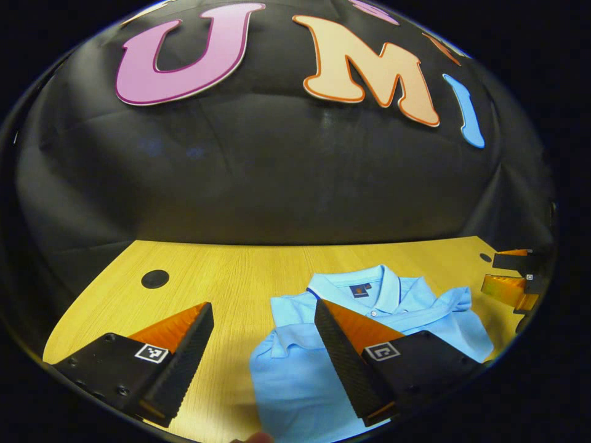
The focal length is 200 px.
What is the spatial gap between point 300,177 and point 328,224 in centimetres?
12.6

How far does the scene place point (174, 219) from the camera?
0.343 m

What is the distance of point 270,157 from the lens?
318mm

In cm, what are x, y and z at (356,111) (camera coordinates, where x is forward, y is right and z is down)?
(29.9, 12.1, -22.9)

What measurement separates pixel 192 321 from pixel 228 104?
34.0 centimetres

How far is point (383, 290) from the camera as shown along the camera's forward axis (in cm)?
28.4

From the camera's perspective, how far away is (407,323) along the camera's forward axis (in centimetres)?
21.7

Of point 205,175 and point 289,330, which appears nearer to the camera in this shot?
point 289,330

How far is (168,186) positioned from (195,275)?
19.5cm

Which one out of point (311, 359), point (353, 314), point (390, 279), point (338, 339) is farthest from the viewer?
point (390, 279)

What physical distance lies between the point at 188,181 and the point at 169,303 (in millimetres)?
240

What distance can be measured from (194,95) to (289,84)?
0.163 m

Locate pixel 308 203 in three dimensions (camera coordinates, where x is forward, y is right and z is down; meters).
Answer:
(0.374, 0.025, -0.038)

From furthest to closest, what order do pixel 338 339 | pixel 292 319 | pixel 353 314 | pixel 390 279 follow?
pixel 390 279 > pixel 292 319 > pixel 353 314 > pixel 338 339

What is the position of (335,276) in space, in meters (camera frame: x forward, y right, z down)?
(0.324, 0.071, 0.106)

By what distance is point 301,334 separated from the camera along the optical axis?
0.670ft

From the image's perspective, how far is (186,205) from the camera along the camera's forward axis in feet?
1.090

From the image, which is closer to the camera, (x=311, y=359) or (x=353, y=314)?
(x=353, y=314)

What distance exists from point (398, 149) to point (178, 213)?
471 mm

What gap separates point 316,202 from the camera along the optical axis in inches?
14.75

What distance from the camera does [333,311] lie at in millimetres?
126

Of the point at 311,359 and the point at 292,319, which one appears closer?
the point at 311,359

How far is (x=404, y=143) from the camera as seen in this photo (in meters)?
0.341
